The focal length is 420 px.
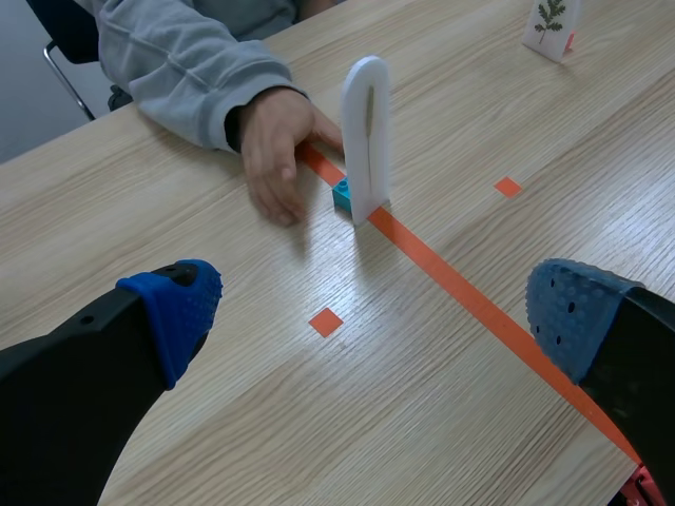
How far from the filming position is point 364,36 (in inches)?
21.82

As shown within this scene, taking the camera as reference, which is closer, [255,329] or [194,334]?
[194,334]

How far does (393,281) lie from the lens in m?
0.346

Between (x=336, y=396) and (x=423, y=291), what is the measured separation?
0.359ft

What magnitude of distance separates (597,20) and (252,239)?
0.532m

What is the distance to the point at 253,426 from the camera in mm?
292

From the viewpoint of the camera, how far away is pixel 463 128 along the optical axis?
442mm

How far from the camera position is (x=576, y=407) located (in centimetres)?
28.2

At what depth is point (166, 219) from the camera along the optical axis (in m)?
0.402

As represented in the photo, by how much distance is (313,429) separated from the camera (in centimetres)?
28.8

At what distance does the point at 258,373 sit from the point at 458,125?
32.6cm

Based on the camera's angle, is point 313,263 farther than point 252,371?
Yes

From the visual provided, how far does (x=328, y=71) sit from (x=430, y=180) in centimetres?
22.1

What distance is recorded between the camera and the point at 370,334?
1.059ft

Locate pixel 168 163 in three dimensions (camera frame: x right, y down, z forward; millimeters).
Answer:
(-187, -106, 446)

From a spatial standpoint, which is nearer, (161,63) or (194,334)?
(194,334)

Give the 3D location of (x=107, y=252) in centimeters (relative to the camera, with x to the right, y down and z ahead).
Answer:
(-22.0, -0.9, 38.6)

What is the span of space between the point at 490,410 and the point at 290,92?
0.335 metres

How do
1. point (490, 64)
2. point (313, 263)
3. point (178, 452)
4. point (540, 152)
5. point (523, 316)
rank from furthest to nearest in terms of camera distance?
point (490, 64), point (540, 152), point (313, 263), point (523, 316), point (178, 452)

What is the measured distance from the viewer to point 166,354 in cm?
9.2

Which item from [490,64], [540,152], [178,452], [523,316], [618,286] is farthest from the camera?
[490,64]

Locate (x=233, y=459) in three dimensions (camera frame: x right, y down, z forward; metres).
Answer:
(-0.073, 0.135, 0.281)

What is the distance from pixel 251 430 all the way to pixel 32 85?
94.5 centimetres
